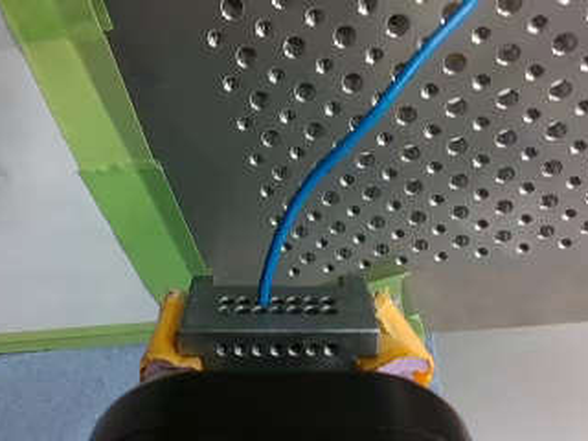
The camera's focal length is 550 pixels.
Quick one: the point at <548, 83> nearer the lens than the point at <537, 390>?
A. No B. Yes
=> B
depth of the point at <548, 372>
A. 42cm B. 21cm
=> A
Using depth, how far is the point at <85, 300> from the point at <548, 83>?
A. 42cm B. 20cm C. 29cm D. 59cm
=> C
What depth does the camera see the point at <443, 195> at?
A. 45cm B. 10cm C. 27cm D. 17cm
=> C
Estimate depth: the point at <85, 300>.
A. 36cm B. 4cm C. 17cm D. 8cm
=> A
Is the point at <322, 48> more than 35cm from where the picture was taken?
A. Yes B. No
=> B
